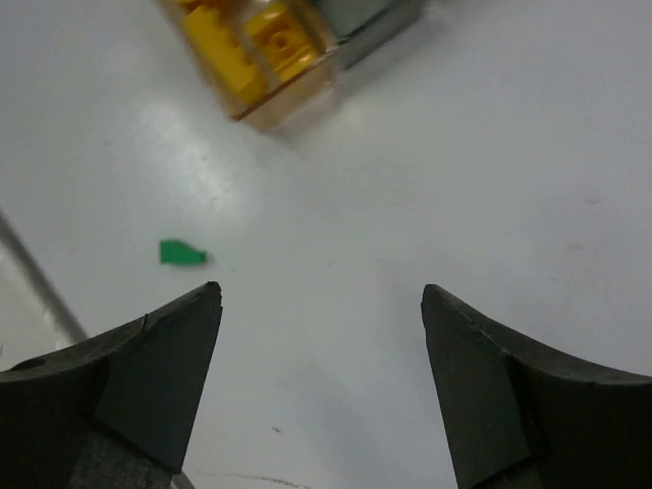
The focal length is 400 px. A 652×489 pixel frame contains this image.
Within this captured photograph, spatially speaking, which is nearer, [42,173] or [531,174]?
[531,174]

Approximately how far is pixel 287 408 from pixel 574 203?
284 mm

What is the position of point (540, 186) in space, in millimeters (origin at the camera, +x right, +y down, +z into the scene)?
(161, -44, 312)

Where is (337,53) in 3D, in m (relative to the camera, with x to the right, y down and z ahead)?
(0.002, -0.131, 0.276)

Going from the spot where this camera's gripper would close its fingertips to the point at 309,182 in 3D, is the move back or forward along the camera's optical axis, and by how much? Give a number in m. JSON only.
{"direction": "forward", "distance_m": 0.173}

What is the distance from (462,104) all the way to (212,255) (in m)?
0.233

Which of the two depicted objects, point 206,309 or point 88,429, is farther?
point 206,309

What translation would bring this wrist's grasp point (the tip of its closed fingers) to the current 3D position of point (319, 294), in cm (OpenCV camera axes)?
(-0.7, 2.4, 17.8)

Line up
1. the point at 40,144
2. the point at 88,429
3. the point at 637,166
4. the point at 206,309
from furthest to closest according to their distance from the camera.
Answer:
the point at 40,144 → the point at 637,166 → the point at 206,309 → the point at 88,429

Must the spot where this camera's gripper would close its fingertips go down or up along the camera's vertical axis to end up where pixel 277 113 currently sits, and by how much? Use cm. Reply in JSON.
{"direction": "up", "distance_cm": 11.7}

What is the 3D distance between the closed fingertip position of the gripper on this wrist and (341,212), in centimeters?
17.8

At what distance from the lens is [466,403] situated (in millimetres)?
98

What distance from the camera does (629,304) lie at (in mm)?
313

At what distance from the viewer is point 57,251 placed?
0.338 m

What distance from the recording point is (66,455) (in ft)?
0.222

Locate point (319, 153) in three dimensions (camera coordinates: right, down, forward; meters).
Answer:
(-0.012, -0.071, 0.320)

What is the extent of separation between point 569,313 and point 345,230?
0.624 feet

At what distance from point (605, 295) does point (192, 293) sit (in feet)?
1.049

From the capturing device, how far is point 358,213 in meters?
0.321

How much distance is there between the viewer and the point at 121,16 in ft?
1.056

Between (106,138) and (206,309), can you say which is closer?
(206,309)

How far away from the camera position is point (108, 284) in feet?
1.105

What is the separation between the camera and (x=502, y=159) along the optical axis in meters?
0.312

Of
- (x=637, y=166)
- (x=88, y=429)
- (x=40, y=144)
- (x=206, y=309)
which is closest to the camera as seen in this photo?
(x=88, y=429)

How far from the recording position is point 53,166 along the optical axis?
333 millimetres

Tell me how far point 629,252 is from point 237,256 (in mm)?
311

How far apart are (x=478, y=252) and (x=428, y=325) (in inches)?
7.83
